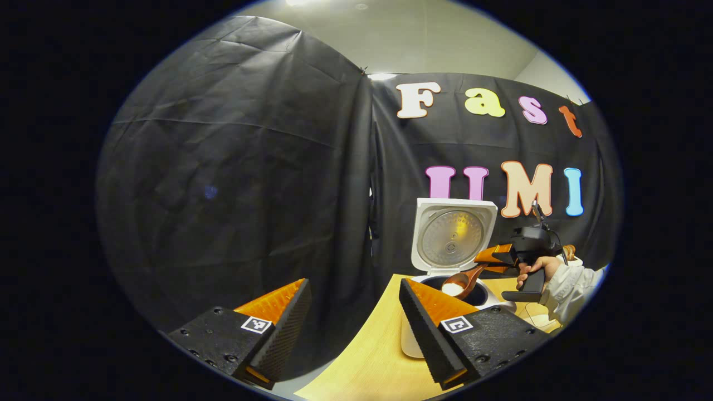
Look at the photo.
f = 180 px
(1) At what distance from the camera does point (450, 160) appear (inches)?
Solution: That's 32.4 in.
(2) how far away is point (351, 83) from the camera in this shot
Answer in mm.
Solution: The depth is 801 mm.
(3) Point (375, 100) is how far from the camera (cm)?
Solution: That's 100.8 cm.
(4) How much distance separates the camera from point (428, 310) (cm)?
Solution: 8.6 cm or so.
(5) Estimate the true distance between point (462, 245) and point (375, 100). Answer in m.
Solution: Approximately 1.091 m.
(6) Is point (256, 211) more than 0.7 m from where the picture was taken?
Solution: no
